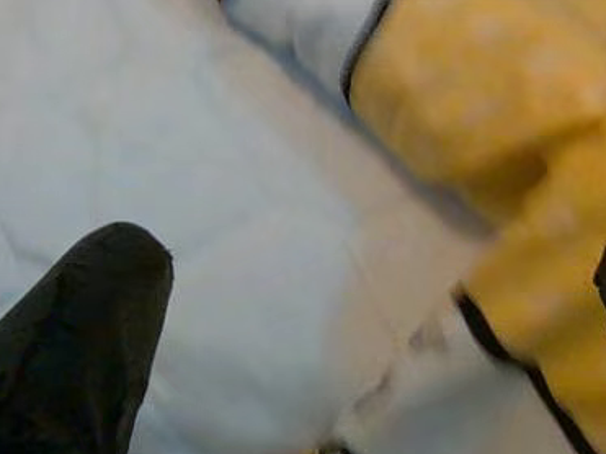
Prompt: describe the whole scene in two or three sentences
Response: the view looks onto a pale, whitish surface with a beige band running diagonally across it. on the right there's a soft-looking yellow item with dark trim and some whitish material next to it. a dark gripper finger reaches in from the lower left, and the whole image is fairly blurry.

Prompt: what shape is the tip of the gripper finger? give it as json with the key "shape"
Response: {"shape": "rounded"}

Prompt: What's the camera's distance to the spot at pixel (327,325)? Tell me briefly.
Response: The spot at pixel (327,325) sits about 26.7 cm away.

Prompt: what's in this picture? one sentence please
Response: a blurry close-up of a yellow, fabric-like item with dark edging on a pale surface, with a black gripper finger poking in at the lower left.

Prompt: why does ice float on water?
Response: ice is less dense than liquid water because water expands when it freezes.

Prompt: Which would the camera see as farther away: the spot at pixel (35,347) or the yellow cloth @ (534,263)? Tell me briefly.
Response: My answer is the yellow cloth @ (534,263).

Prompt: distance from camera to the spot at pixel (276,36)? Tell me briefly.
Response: Close to 31.8 cm.

